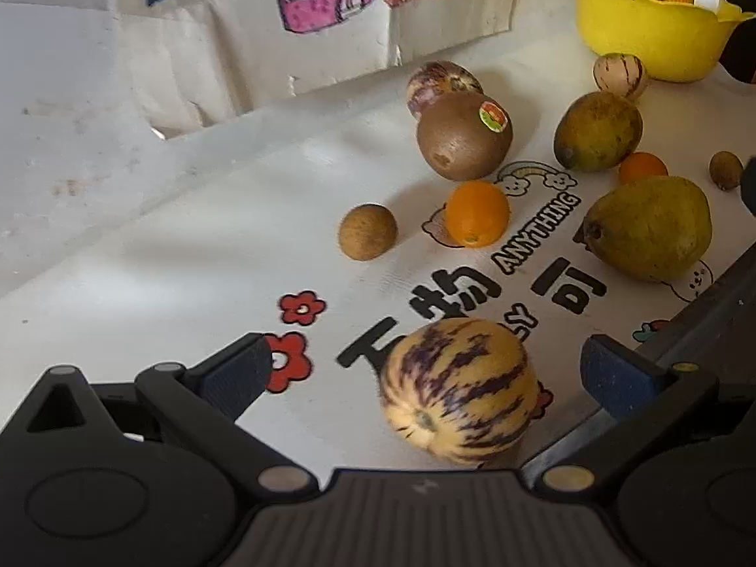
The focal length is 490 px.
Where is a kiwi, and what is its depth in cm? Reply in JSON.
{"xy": [463, 134], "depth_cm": 27.2}
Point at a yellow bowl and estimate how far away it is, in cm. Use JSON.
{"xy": [677, 40], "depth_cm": 40.2}
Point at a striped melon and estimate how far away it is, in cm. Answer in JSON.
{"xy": [456, 385], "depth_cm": 13.8}
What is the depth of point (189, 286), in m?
0.217
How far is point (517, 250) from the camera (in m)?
0.258
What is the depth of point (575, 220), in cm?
28.1
